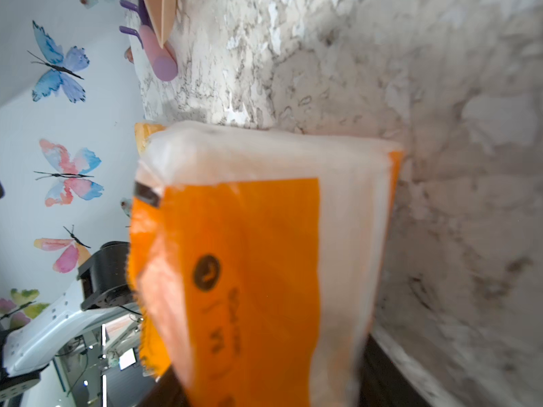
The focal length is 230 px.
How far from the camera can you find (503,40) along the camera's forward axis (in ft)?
0.172

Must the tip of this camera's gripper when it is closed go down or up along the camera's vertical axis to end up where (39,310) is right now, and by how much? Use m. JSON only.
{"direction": "down", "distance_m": 0.195}

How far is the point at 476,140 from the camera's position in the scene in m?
0.060

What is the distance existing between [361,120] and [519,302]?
6.9cm

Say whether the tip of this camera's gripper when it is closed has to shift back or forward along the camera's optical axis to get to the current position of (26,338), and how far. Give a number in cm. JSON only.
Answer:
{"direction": "forward", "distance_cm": 25.5}

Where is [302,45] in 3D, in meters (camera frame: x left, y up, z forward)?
(-0.014, 0.066, 0.102)

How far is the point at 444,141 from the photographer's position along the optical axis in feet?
0.218

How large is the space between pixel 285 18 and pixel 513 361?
0.145 m

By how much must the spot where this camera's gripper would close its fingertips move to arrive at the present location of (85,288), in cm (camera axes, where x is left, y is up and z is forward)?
(27.4, -6.5, 24.2)

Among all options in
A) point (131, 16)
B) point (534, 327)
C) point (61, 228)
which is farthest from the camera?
point (61, 228)

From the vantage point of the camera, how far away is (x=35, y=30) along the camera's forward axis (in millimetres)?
456

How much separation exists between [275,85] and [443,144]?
0.087 m

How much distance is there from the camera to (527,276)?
5.8 centimetres

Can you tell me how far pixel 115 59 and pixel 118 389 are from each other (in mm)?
3458

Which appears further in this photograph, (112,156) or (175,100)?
(112,156)

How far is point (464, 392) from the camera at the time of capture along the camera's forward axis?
78mm

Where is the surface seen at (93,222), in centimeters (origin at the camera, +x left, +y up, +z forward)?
(45.8, -4.6, 59.1)

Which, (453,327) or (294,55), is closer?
(453,327)

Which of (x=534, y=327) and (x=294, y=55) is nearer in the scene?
(x=534, y=327)

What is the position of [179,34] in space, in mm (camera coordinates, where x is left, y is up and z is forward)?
(91, 157, 226)

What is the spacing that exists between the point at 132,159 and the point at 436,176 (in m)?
0.684

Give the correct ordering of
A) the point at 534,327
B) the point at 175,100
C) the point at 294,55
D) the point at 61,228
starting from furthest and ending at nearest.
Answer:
the point at 61,228, the point at 175,100, the point at 294,55, the point at 534,327

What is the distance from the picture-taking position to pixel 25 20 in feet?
1.462

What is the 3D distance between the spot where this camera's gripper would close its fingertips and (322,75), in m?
0.103

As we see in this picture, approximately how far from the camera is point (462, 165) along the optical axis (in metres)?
0.064

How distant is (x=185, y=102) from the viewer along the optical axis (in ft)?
0.853
